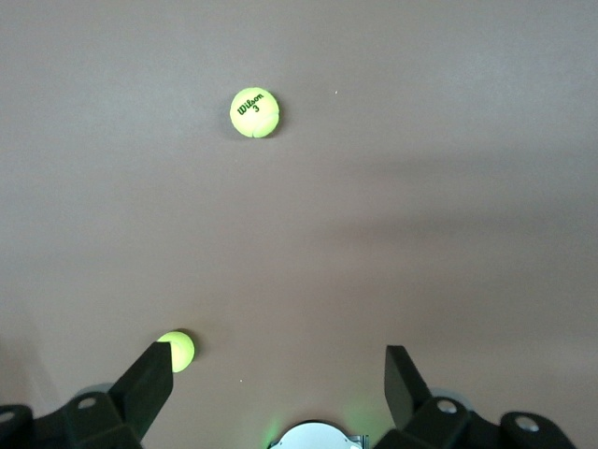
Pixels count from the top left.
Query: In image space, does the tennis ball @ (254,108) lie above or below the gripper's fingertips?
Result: above
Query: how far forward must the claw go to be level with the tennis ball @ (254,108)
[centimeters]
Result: 34.1 centimeters
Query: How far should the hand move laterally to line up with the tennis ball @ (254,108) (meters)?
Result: 0.054 meters left
